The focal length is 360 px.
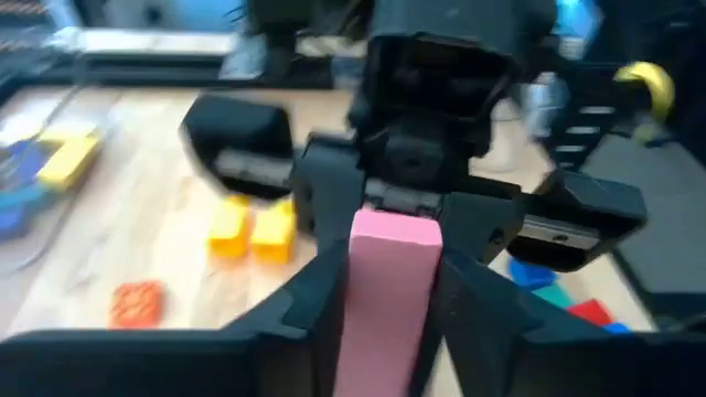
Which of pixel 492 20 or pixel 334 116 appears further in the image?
pixel 334 116

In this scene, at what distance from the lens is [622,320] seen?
334 millimetres

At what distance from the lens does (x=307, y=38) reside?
1.684ft

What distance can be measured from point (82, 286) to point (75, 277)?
1.3 cm

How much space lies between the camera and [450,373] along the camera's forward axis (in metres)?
0.291

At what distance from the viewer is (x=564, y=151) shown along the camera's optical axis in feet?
1.675

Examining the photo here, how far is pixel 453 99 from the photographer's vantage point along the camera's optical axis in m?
0.137

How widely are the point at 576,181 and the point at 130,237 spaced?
0.374m

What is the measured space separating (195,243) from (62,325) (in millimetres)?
120

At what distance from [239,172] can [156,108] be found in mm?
397

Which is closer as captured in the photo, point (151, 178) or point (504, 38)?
point (504, 38)

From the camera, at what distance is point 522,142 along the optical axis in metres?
0.501

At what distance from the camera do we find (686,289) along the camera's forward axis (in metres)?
0.364

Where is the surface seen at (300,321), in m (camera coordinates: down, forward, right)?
(0.021, 0.062, -0.010)

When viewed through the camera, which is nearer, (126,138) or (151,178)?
(151,178)

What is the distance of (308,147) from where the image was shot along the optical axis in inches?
5.73

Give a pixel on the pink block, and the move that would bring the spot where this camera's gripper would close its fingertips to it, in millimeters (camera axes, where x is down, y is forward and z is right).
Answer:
(391, 276), offset (1, -12, -1)

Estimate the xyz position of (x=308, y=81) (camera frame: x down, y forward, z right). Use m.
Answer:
(-0.179, 0.528, -0.070)
